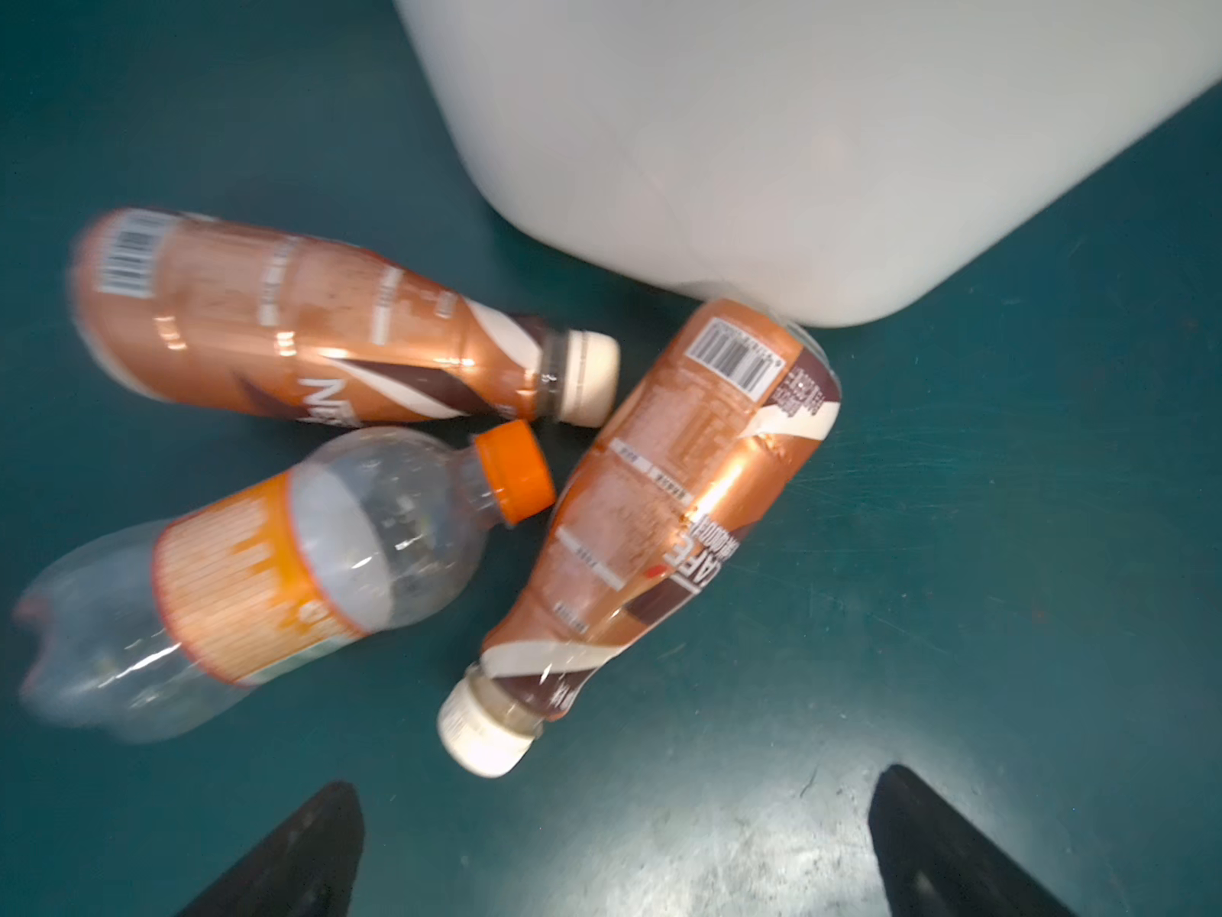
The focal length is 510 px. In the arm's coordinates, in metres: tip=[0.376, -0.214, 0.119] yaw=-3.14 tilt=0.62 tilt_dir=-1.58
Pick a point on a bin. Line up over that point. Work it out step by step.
Bin: pixel (796, 144)
Where the gripper would land: (598, 681)
Gap right in the picture ≈ 0.046 m
Gap up in the picture ≈ 0.130 m
Picture right, in the arm's axes = (cos(yaw), sin(yaw)) = (cos(-3.14), sin(-3.14)) = (-1.000, -0.002)
Picture up, in the arm's axes = (-sin(yaw), cos(yaw)) = (0.002, -1.000)
Move = gap right · picture right + gap up · picture up = 0.046 · (-1.000, -0.002) + 0.130 · (0.002, -1.000) = (-0.046, -0.130) m
Goal = tip + move = (0.376, -0.214) + (-0.046, -0.130) = (0.330, -0.344) m
Distance to move = √((-0.046)² + (-0.130)²) = 0.138 m
Lined up already (within 0.02 m)? 0.138 ≥ 0.02, so no
